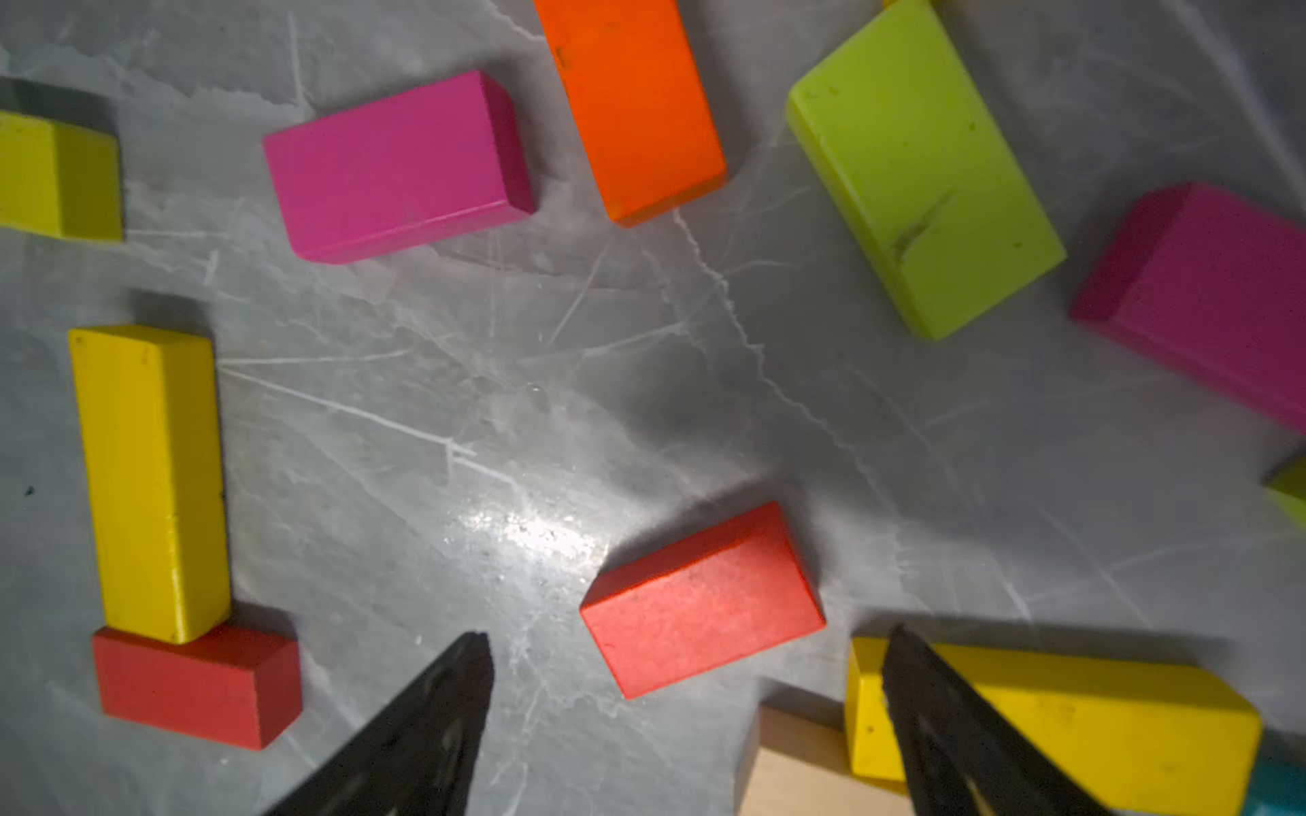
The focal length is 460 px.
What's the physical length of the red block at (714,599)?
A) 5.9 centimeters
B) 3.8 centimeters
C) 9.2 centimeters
A)
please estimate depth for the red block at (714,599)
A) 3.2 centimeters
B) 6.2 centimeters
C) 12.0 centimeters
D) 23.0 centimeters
C)
